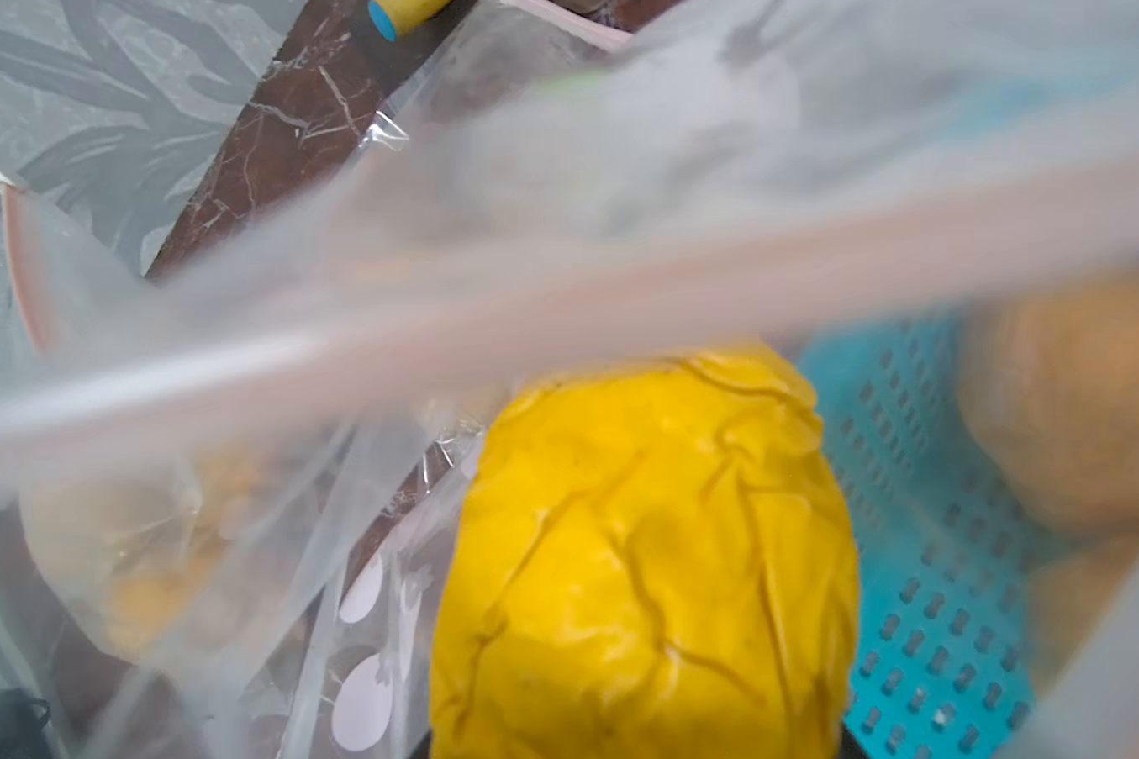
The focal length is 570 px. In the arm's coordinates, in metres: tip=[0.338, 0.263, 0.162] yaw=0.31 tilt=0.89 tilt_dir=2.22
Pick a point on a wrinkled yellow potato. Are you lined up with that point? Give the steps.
Wrinkled yellow potato: pixel (645, 613)
Where the gripper would land if lowered vertically: (636, 718)
Offset right in the image ≈ 0.015 m
Offset up in the image ≈ 0.015 m
Image right, in the arm's axes = (cos(yaw), sin(yaw)) = (cos(0.31), sin(0.31)) = (0.952, 0.305)
Image up, in the arm's axes = (-sin(yaw), cos(yaw)) = (-0.305, 0.952)
Move = offset right · image right + offset up · image up = 0.015 · (0.952, 0.305) + 0.015 · (-0.305, 0.952) = (0.010, 0.019) m
New position = tip + move = (0.338, 0.263) + (0.010, 0.019) = (0.348, 0.282) m
Length of the move = √(0.010² + 0.019²) = 0.021 m
Lined up (within 0.02 m)? 0.021 ≥ 0.02, so no
